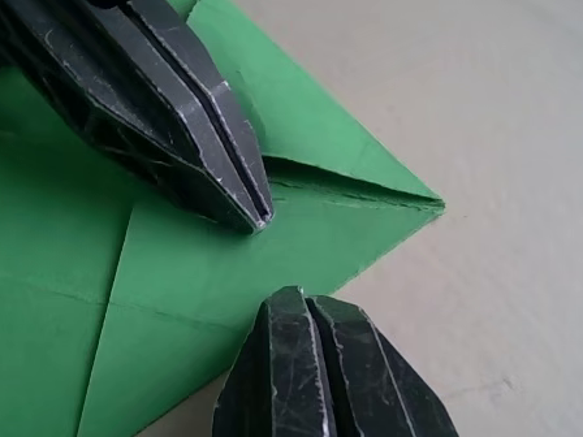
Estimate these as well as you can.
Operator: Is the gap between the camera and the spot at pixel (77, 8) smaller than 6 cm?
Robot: no
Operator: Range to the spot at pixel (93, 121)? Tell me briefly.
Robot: 10.3 cm.
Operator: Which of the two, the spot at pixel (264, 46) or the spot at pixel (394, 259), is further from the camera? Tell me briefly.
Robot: The spot at pixel (264, 46) is further.
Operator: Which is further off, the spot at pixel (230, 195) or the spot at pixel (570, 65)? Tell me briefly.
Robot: I think the spot at pixel (570, 65).
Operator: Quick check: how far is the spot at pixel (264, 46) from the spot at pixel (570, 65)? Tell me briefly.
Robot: It's about 9.6 cm.
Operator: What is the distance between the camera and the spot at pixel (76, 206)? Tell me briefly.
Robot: The camera is 11.3 cm from the spot at pixel (76, 206).
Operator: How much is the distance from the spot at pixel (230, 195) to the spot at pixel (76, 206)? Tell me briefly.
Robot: approx 3.7 cm
